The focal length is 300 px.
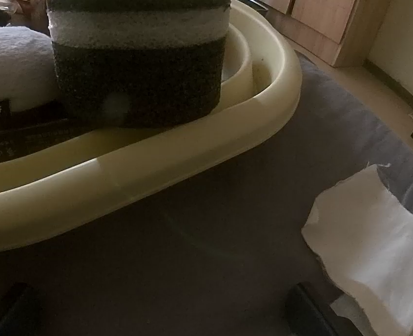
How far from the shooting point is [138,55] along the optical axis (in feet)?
0.285

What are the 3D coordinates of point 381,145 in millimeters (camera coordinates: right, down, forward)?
(158, -24, 237)

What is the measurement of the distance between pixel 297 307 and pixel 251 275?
1.19 inches

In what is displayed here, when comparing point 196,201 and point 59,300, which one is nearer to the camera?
point 59,300

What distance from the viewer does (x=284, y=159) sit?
0.194m

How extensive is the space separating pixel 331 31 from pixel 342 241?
1544 millimetres

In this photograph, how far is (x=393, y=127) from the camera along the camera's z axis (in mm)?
1246

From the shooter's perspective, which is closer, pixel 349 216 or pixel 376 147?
pixel 349 216

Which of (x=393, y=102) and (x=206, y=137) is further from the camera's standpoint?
(x=393, y=102)

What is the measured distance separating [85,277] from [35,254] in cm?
2.8

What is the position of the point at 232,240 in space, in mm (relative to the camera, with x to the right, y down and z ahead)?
(14, 36, 148)

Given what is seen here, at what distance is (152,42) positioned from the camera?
0.086 metres

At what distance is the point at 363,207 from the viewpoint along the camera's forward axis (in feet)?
0.592

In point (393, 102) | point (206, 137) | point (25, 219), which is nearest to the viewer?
point (25, 219)

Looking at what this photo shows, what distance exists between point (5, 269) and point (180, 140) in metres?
0.102

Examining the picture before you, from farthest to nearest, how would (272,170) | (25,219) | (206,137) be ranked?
(272,170)
(206,137)
(25,219)

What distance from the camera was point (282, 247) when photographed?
5.95 inches

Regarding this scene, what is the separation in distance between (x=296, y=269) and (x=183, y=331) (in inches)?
2.61

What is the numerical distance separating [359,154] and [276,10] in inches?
64.38

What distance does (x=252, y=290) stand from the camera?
0.132 meters

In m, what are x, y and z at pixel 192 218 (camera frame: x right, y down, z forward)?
(-0.007, 0.026, 0.152)

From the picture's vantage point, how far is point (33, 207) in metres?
0.074

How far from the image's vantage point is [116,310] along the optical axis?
0.372 ft
